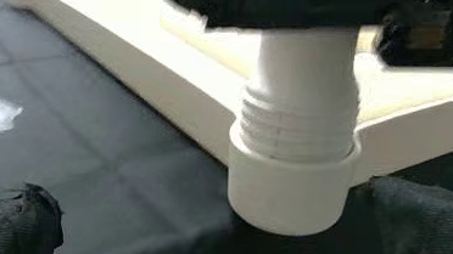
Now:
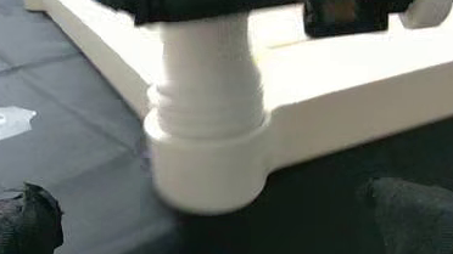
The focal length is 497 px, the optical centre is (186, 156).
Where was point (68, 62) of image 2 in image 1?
[67, 63]
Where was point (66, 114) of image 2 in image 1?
[52, 117]
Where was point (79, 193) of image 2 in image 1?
hidden
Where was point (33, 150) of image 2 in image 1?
[9, 151]
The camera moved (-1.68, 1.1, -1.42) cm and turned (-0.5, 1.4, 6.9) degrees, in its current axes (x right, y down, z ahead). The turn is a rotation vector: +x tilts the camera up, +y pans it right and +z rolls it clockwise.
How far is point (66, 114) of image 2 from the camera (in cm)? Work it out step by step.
Match in image 1: (52, 117)
Lens distortion: small
With the camera's turn undone = (52, 117) rotated by (0.5, -1.4, -6.9) degrees = (35, 130)
Parallax in x = 35 - 66 = -31 px
Pixels from centre = 35 - 186 = -151 px
Depth = (focal length * move right - pixels from centre * move ahead) / parallax = (497 * (-1.68) - (-151) * (-1.42)) / (-31) = (-834.96 - 214.42) / (-31) = -1049.38 / (-31) = 33.9 cm
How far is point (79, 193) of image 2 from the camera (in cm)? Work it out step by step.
Match in image 1: hidden, so can't triangulate
Estimated depth ≈ 25.1 cm
